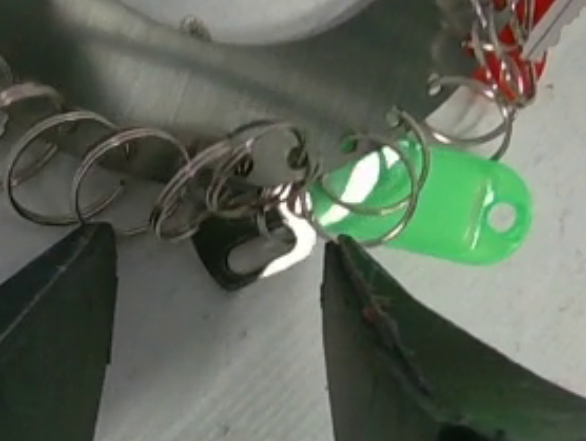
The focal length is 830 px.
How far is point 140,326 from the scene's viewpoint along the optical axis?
16.0 centimetres

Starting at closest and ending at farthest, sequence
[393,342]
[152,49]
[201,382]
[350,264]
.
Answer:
[393,342], [350,264], [152,49], [201,382]

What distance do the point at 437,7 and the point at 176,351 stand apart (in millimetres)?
88

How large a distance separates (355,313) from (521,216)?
88 mm

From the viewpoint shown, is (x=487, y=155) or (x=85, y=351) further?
(x=487, y=155)

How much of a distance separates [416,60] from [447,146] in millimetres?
21

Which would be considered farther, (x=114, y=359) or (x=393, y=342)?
(x=114, y=359)

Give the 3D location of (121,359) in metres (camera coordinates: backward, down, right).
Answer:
(-0.160, 0.026, -0.033)

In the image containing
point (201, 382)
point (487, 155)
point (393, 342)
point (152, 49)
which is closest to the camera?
point (393, 342)

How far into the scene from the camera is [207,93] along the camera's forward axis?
154 mm

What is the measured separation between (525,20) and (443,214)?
47mm

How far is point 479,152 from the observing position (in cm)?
19.0

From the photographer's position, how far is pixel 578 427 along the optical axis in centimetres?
7.0

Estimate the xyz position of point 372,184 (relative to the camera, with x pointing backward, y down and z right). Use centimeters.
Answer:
(-17.0, -0.8, 1.6)

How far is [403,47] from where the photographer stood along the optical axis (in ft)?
0.556

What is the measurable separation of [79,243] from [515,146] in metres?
0.108

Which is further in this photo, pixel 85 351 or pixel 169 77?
pixel 169 77

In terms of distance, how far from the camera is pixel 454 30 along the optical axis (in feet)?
0.573

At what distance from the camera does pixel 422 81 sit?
0.174 metres

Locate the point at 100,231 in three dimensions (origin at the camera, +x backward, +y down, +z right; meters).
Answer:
(-0.143, 0.002, -0.033)

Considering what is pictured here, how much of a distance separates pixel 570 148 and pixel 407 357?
12.9cm

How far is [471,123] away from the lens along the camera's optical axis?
0.614ft

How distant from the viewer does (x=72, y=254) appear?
12.6 cm
